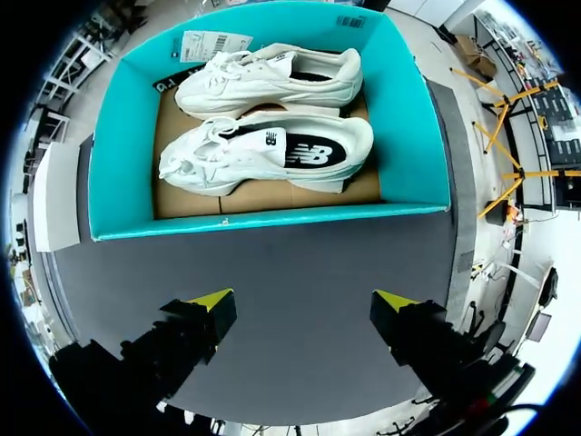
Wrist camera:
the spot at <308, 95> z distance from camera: 19.9 centimetres
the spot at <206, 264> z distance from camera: 28.7 centimetres
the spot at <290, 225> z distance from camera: 28.9 centimetres
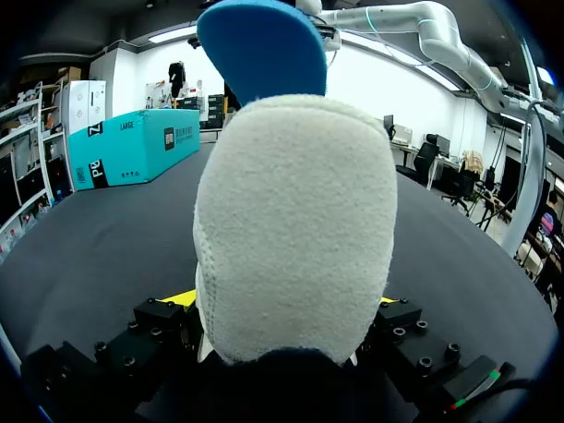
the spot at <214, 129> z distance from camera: 239.4 centimetres
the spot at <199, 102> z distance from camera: 233.6 centimetres
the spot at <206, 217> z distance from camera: 4.9 centimetres
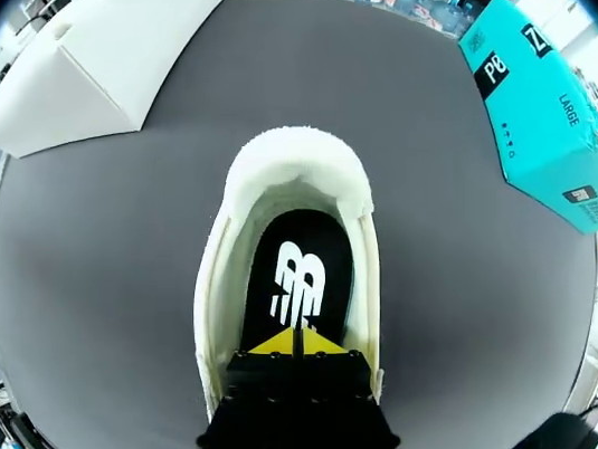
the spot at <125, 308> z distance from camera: 15.5 centimetres
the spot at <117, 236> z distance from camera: 16.5 centimetres
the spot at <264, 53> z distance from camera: 20.7 centimetres
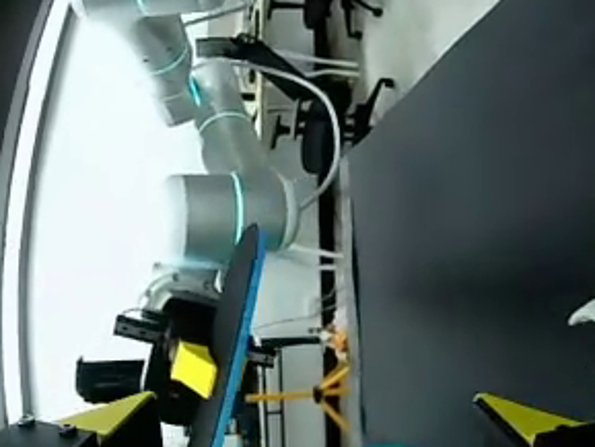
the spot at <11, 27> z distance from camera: 280.6 centimetres
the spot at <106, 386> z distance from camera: 203.2 centimetres
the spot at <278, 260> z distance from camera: 338.1 centimetres
